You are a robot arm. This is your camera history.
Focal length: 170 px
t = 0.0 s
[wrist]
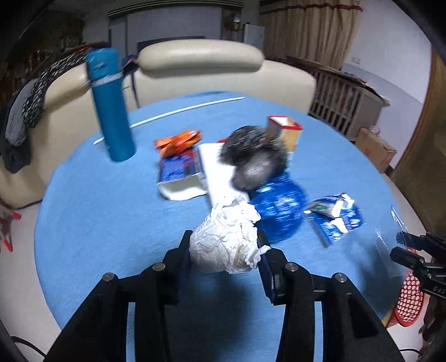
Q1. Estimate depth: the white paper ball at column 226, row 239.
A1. roughly 98 millimeters

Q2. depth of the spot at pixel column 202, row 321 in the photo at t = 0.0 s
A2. roughly 131 millimeters

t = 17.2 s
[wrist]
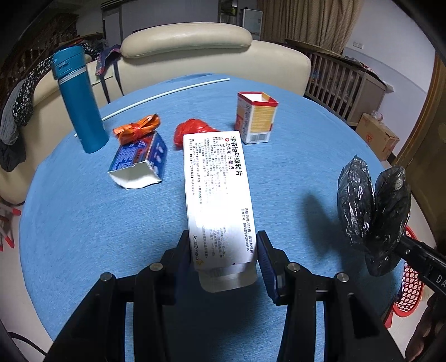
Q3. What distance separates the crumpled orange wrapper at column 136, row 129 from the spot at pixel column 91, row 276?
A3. roughly 198 millimeters

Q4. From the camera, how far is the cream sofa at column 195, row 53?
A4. roughly 487 millimeters

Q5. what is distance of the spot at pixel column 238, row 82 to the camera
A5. roughly 535 millimeters

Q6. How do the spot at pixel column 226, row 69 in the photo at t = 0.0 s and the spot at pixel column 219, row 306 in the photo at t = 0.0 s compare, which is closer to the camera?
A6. the spot at pixel column 219, row 306 in the photo at t = 0.0 s

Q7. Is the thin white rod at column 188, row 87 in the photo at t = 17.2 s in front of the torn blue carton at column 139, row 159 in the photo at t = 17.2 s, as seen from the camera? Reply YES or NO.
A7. NO

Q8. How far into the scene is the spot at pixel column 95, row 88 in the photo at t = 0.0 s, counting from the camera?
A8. roughly 194 millimeters

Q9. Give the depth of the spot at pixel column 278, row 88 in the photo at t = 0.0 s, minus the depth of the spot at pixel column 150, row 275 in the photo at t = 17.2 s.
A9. 617 millimeters

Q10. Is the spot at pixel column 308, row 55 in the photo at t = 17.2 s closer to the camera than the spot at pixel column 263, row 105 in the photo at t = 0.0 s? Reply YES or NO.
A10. NO

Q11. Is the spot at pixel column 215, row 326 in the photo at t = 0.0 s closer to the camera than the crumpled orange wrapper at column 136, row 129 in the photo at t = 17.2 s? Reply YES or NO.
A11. YES

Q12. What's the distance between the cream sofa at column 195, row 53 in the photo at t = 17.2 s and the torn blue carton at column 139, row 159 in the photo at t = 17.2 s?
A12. roughly 563 millimeters

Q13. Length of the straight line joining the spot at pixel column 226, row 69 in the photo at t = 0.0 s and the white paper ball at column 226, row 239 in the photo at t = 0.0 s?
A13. roughly 716 millimeters

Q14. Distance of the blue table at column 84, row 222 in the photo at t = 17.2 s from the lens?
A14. roughly 174 millimeters

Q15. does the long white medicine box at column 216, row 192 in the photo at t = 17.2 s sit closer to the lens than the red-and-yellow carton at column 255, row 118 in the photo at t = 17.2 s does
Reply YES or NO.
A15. YES

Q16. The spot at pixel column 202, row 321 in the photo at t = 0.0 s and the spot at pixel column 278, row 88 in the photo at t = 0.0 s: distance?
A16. roughly 873 millimeters

